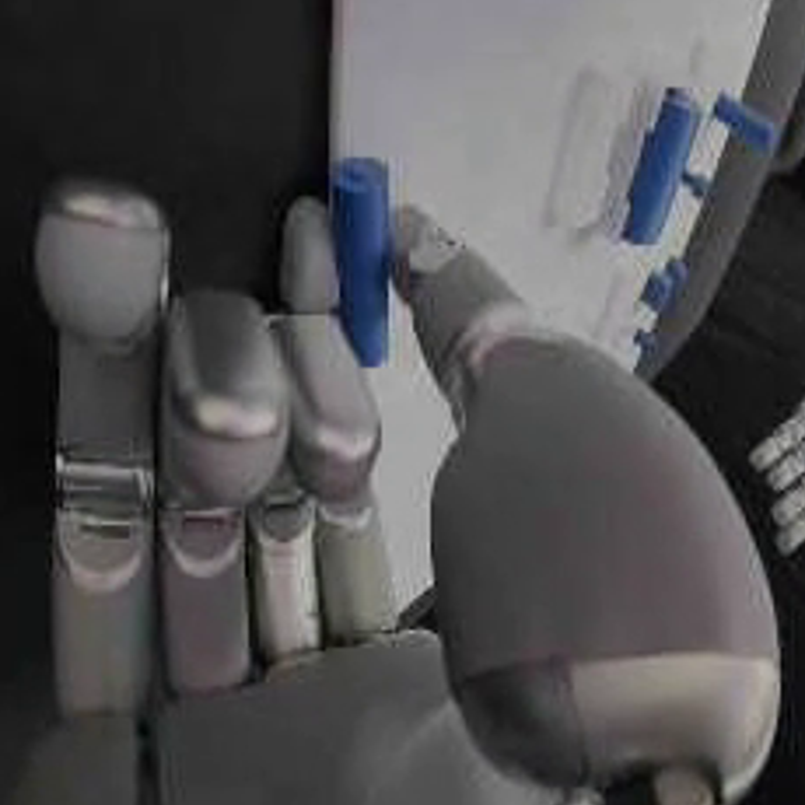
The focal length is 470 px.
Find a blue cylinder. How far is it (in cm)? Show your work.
Location: (663, 155)
Edges: (634, 244), (685, 91)
Size in the image = √((685 − 634)² + (244 − 91)²) = 161 px
Physical size ≈ 6.1 cm
Depth = focal length × physical size / size in the image = 470 × 6.1 / 161 = 17.8 cm
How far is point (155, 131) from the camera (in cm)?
8.6
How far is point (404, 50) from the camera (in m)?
0.11
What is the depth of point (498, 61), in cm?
13.2
